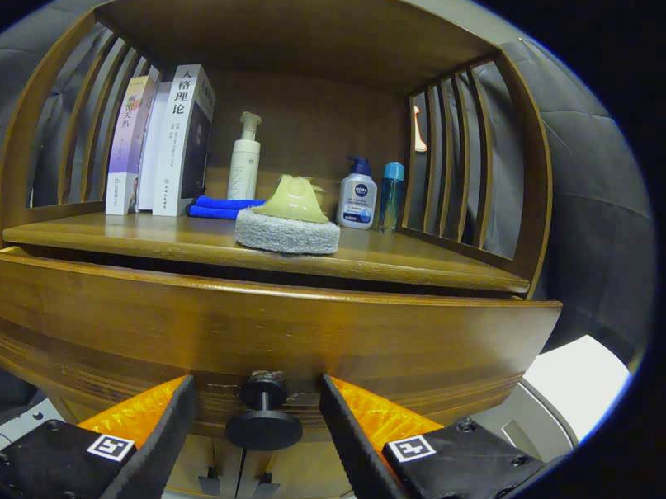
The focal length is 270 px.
Q: how far away is the tabletop at (193, 243) from the camera in this shot
A. 9 cm
B. 15 cm
A: B.
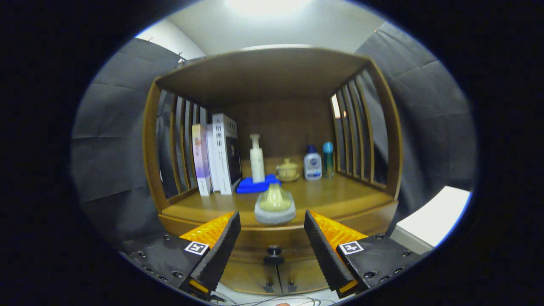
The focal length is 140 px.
Q: how far away is the bench at (340, 199) from the camera in this shot
A. 28 cm
B. 46 cm
A: A.
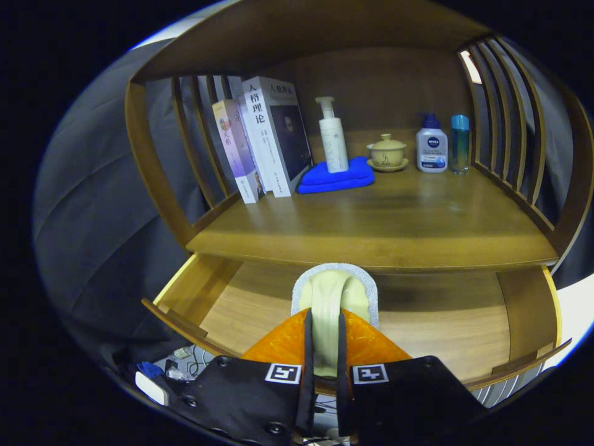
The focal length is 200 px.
Q: how far away is the white pump bottle at (333, 136) from the camera in this shot
A. 62 cm
B. 20 cm
C. 108 cm
D. 35 cm
A: D.
